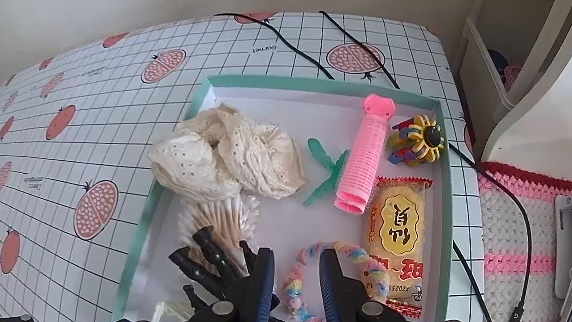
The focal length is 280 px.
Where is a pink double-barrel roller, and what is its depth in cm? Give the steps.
Position in the image: (361, 166)
Opposite edges: (351, 150), (380, 158)
Apparent size = sqrt((380 - 351)**2 + (158 - 150)**2) = 30 px
Actual size ~ 2.1 cm
Depth = focal length * actual size / apparent size = 280 * 2.1 / 30 = 19.6 cm
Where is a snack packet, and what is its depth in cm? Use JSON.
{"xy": [396, 215], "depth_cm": 18.0}
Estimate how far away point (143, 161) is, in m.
0.256
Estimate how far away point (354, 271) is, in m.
0.181
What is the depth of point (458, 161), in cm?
22.8
